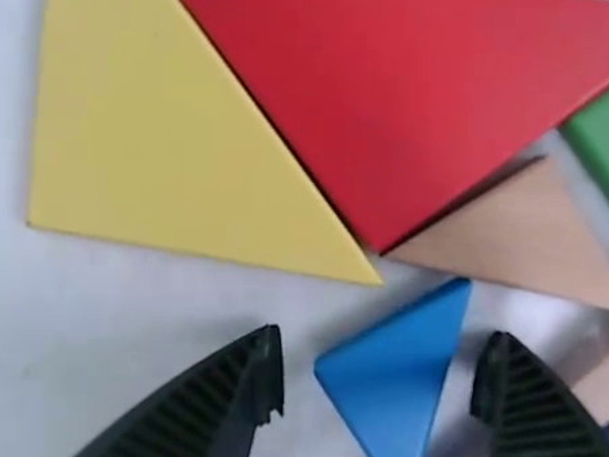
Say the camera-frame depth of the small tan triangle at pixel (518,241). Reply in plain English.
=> That's 10.5cm.
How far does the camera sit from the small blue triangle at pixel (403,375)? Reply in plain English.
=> Roughly 11.1cm.
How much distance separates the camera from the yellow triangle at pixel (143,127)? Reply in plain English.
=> Around 10.8cm.
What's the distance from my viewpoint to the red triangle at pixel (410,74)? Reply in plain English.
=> About 10.3cm from the camera.
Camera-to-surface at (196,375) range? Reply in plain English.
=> The surface at (196,375) sits about 10.2cm away.
